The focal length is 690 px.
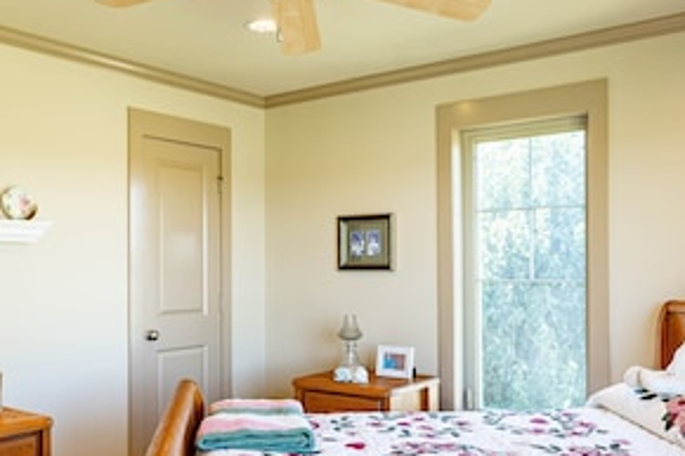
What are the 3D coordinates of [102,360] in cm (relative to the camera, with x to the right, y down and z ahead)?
(-130, 72, 362)

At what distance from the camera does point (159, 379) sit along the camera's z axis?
3.91 m

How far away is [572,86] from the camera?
3.51 meters

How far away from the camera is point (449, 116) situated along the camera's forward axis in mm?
3902

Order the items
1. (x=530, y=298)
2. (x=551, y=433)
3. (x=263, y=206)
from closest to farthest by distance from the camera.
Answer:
(x=551, y=433) < (x=530, y=298) < (x=263, y=206)

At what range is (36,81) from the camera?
3.41 m

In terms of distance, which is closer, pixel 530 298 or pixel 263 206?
pixel 530 298

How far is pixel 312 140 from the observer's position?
14.7 feet

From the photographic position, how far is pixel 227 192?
4415 mm

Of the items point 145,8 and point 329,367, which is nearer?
point 145,8

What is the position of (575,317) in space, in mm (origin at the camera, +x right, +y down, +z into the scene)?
(1161, 460, 3530)

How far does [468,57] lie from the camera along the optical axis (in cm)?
381

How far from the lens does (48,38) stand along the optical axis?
3.40m

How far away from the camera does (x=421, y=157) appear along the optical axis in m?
4.01

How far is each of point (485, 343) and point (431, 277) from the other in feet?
1.55

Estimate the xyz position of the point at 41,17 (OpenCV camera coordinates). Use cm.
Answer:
(-138, -95, 312)

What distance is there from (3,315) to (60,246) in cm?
45

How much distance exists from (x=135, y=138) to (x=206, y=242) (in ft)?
2.60

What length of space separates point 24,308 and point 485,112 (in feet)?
8.46

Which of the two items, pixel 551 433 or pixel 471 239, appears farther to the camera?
pixel 471 239

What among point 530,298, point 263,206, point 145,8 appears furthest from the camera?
point 263,206

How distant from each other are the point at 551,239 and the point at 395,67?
1300mm

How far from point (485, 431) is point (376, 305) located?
66.2 inches
